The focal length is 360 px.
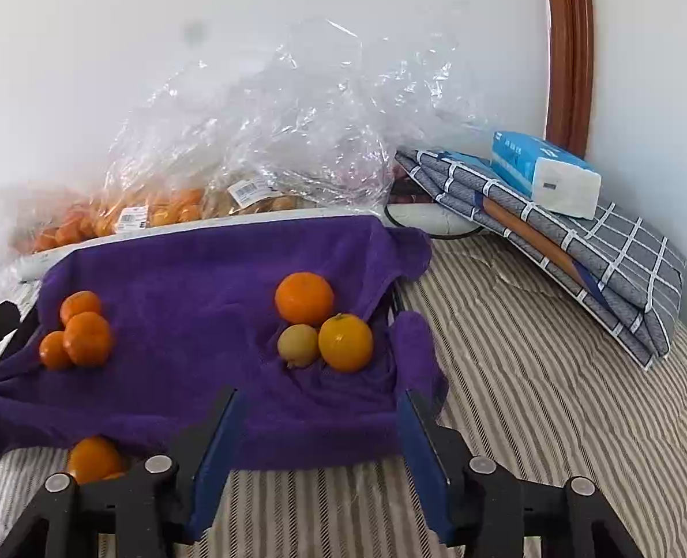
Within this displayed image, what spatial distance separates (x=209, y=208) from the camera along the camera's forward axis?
37.5cm

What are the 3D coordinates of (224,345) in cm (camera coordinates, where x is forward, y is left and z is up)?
(23.5, 8.2, -4.5)

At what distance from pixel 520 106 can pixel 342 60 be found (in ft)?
1.11

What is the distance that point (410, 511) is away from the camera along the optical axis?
148 mm

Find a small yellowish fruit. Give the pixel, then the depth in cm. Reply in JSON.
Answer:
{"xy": [297, 346], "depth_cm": 20.9}

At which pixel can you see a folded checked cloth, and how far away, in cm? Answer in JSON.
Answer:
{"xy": [573, 259], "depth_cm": 24.0}

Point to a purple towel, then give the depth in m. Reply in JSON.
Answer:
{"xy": [198, 282], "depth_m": 0.295}

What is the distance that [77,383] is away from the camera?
0.20m

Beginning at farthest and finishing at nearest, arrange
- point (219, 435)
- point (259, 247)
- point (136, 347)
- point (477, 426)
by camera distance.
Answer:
point (259, 247) → point (136, 347) → point (477, 426) → point (219, 435)

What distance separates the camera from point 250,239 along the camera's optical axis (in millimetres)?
313

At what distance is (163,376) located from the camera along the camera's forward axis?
0.696 ft

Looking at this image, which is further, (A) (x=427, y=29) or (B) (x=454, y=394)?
(A) (x=427, y=29)

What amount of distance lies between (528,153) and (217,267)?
33.6 cm

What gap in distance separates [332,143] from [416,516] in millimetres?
334

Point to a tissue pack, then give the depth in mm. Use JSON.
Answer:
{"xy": [544, 173], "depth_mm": 307}

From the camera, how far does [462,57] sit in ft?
1.37

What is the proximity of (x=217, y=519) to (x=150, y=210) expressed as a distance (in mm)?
347

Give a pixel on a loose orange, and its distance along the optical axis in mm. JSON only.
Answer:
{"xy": [94, 458], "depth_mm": 141}

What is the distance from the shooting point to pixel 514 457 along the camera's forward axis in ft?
0.54

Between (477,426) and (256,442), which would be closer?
(256,442)

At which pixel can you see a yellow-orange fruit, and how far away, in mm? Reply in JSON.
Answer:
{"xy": [345, 343], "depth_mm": 199}

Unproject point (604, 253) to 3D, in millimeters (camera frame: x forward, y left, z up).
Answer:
(222, -203, 23)

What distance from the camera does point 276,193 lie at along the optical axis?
38.8 centimetres
